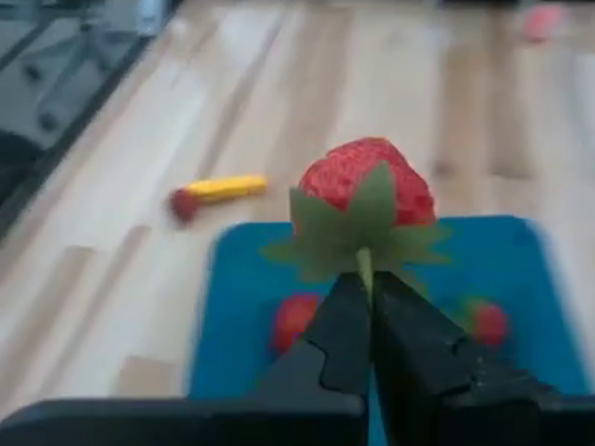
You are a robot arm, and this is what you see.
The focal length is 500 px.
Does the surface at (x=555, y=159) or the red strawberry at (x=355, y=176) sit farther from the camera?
surface at (x=555, y=159)
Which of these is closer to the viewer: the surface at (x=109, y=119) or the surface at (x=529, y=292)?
surface at (x=529, y=292)
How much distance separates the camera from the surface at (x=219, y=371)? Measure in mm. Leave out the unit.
267
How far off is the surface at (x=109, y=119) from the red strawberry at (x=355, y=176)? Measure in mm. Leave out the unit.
426
